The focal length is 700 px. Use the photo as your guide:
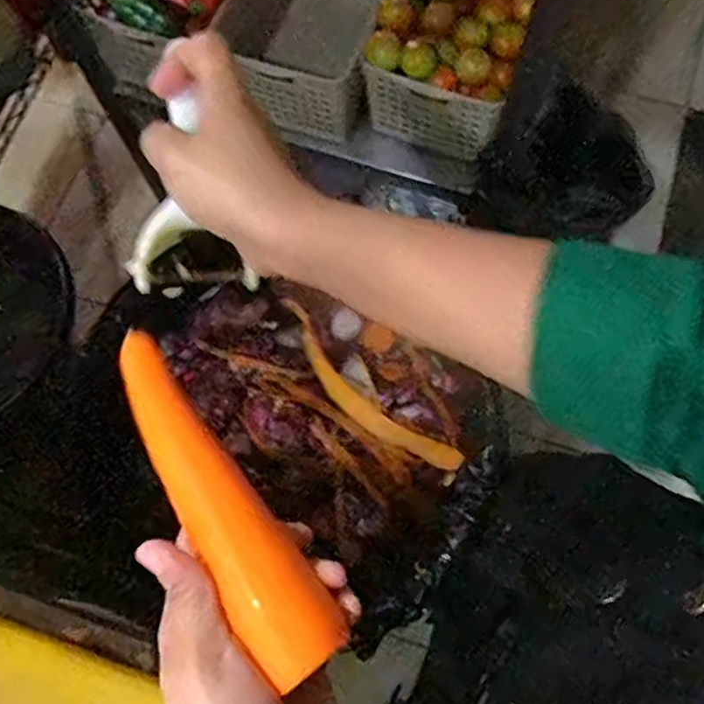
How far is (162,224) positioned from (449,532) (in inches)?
19.73

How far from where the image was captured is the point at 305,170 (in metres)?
0.978

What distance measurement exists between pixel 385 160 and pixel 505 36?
0.215 metres

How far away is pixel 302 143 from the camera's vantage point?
3.077 feet

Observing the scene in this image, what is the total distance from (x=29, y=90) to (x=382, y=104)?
0.550m

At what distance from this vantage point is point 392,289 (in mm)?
337

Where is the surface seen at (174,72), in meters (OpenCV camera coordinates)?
(-0.095, -0.150, 0.373)

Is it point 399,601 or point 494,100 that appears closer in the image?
point 399,601

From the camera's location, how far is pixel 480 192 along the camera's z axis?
926mm

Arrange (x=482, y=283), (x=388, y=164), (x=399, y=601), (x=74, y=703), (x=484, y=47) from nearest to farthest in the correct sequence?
(x=482, y=283) < (x=74, y=703) < (x=399, y=601) < (x=484, y=47) < (x=388, y=164)

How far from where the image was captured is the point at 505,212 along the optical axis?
934 millimetres

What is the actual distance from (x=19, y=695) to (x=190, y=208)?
288 millimetres

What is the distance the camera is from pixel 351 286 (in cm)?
34.6

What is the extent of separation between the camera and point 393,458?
82.2cm

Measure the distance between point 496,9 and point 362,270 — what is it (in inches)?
24.79

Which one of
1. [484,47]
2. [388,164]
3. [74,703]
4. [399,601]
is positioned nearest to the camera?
[74,703]

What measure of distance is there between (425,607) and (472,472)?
15.0 cm

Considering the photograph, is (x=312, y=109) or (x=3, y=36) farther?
(x=3, y=36)

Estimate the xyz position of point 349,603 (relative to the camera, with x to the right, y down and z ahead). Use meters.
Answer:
(-0.001, 0.111, 0.315)

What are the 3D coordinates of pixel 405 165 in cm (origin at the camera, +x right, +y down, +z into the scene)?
(7.2, -25.0, 93.5)

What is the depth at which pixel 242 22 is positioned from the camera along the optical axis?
103.7 cm

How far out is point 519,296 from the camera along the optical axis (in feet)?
1.061
